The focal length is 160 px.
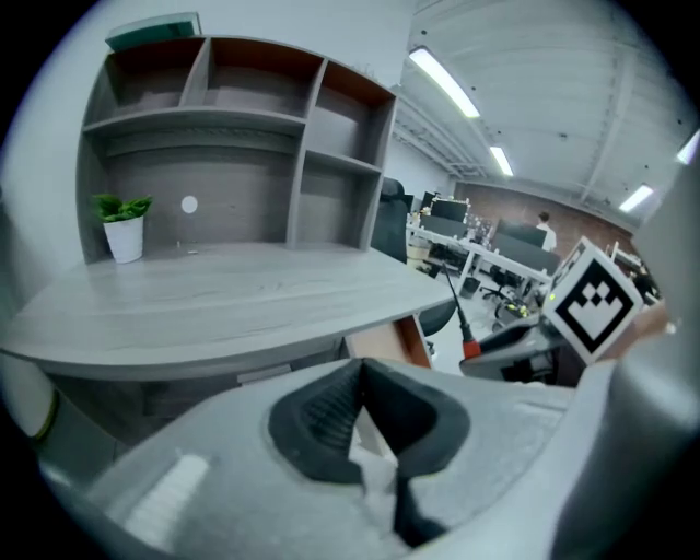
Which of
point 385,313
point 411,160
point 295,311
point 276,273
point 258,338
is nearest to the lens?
point 258,338

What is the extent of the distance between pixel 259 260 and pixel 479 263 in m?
2.90

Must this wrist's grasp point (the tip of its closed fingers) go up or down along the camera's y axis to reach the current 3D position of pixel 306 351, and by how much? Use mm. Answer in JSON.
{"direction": "down", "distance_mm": 64}

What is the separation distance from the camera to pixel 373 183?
510 mm

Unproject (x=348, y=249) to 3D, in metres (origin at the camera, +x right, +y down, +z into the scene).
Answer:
(-0.029, -0.094, 0.565)

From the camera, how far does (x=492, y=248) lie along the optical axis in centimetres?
172.7

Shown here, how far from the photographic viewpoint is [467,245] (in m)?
1.92

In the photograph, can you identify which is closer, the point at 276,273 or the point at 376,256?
the point at 276,273

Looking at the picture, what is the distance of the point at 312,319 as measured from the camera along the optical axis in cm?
20.1

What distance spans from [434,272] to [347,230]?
29.32 inches

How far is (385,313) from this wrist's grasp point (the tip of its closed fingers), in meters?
0.14

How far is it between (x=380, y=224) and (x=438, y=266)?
18.90 inches

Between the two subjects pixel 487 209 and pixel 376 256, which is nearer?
pixel 376 256

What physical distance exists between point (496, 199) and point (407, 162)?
8.828 feet

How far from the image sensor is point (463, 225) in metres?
2.04

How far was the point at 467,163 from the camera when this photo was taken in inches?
127.29

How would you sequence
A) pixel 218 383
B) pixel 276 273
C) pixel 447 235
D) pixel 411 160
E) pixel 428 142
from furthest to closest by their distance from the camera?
pixel 411 160
pixel 428 142
pixel 447 235
pixel 218 383
pixel 276 273

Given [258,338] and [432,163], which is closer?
[258,338]

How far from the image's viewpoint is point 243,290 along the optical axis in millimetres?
225

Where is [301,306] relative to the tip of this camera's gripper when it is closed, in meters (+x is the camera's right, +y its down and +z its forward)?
(-0.085, -0.012, 0.111)

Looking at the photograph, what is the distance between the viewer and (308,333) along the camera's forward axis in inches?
7.03

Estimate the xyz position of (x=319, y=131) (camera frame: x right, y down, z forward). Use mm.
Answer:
(-120, -475, 430)

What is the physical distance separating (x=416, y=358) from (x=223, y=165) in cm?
74.1

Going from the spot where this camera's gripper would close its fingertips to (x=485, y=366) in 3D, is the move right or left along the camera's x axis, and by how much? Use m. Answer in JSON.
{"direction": "right", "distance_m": 0.131}

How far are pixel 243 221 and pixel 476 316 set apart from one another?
7.749ft

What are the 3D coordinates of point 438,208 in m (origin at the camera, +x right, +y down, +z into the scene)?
(1.301, -1.103, 2.385)

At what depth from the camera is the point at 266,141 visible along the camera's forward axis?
14.46 inches
